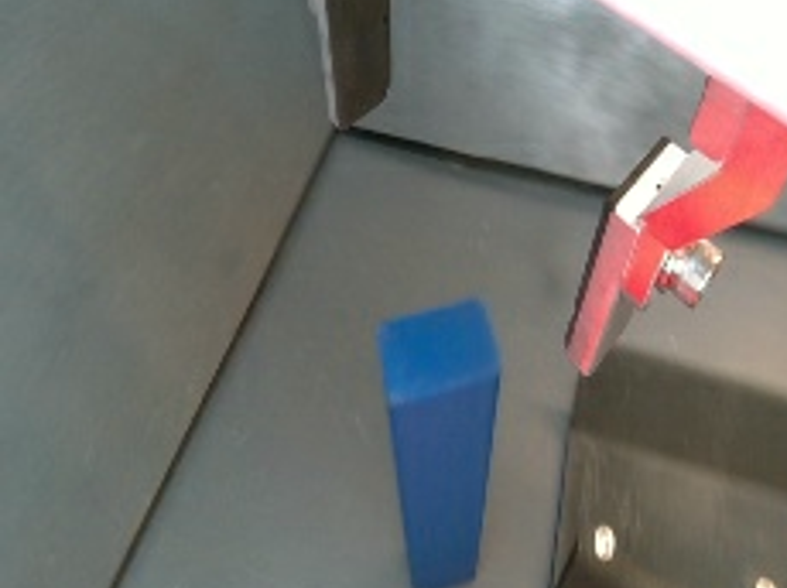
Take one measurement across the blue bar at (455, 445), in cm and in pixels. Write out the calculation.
True size ~ 3.2 cm
Edges: (393, 454), (492, 441)
Size in the image = sqrt((492 - 393)**2 + (454 - 441)**2) = 100 px
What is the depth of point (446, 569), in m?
0.244
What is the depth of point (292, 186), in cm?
38.2
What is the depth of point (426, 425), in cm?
15.5
